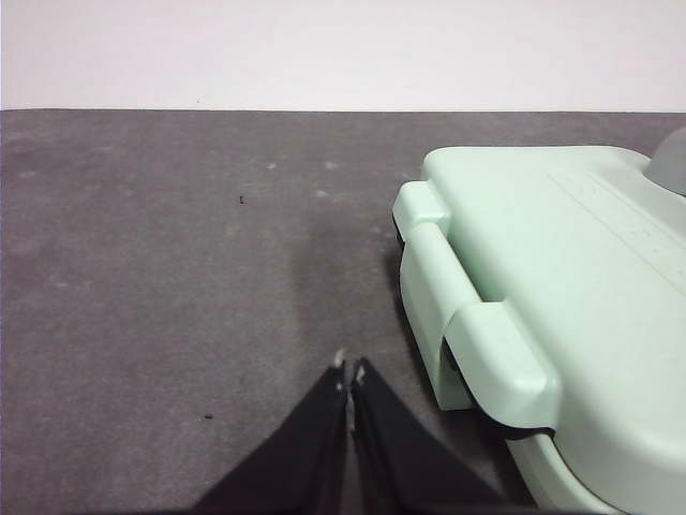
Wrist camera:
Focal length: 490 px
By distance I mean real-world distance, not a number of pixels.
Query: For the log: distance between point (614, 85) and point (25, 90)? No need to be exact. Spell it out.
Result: eighty-two centimetres
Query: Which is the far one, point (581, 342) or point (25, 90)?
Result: point (25, 90)
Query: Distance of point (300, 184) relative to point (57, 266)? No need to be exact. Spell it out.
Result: twenty-two centimetres
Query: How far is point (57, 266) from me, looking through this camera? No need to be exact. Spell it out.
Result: thirty-five centimetres
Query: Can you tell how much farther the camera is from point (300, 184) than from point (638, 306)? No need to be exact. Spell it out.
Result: twenty-nine centimetres
